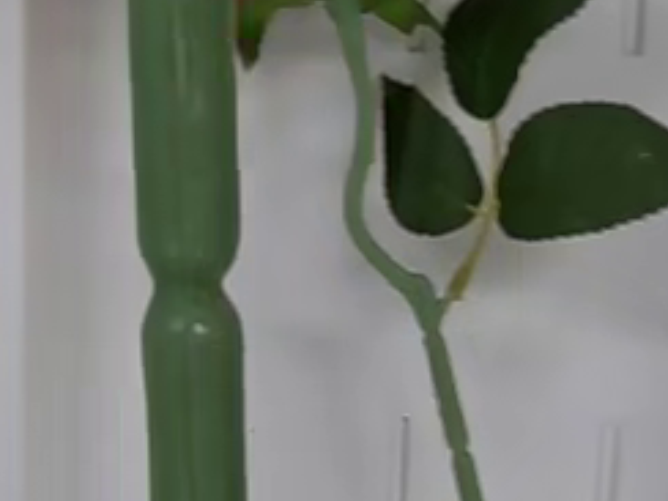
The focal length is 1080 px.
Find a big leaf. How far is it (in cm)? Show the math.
Location: (579, 165)
Edges: (592, 101), (609, 229)
Size in the image = sqrt((609 - 592)^2 + (229 - 101)^2) = 129 px
Actual size ≈ 3.0 cm
Distance from the camera = focal length * actual size / size in the image = 1080 * 3.0 / 129 = 25.1 cm
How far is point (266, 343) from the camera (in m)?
0.313
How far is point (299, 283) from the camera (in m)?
0.310
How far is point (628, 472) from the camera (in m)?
0.307
